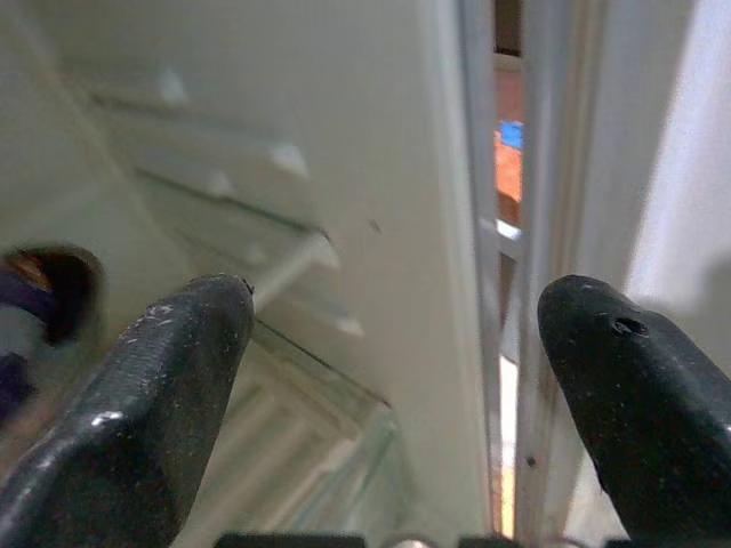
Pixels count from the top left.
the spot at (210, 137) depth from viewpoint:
245 millimetres
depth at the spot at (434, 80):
142 millimetres
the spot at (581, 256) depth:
163 millimetres
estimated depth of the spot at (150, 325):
70 millimetres
